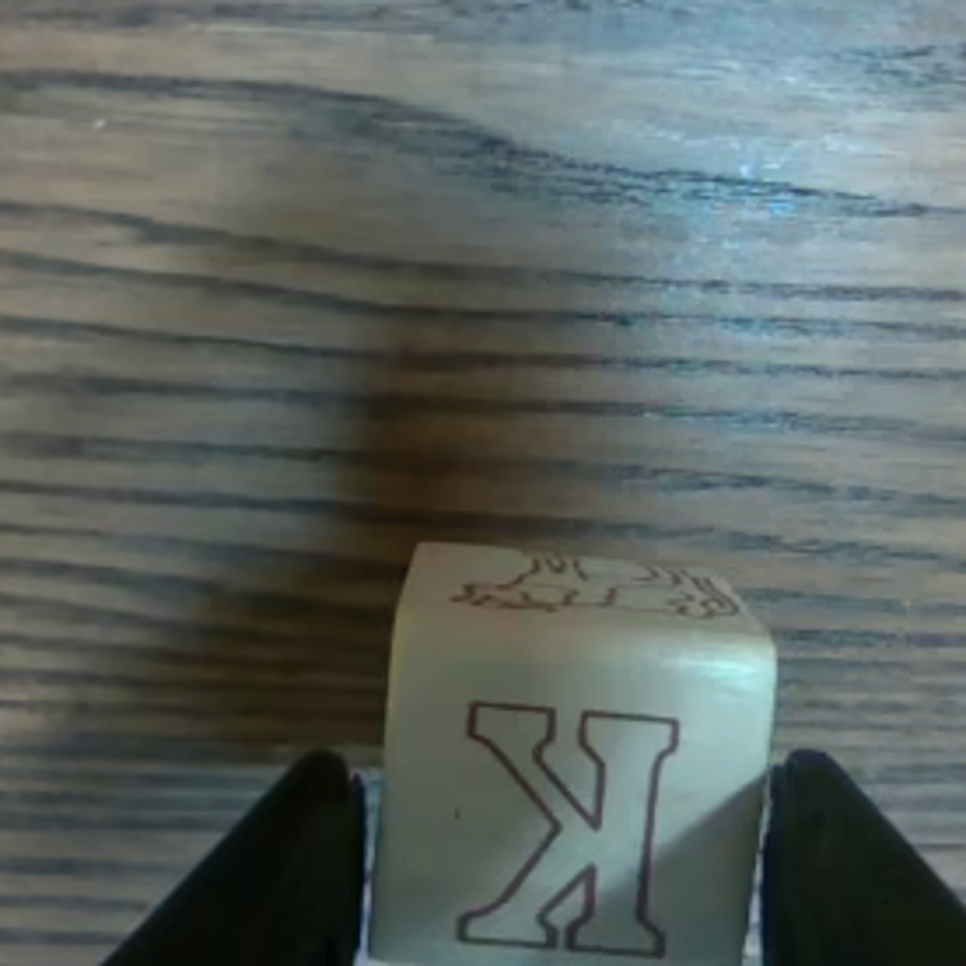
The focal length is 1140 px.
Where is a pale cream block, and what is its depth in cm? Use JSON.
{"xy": [582, 663], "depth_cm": 8.7}
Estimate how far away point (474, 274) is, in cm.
11.5
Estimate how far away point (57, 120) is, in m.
0.112
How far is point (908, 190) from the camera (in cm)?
11.6
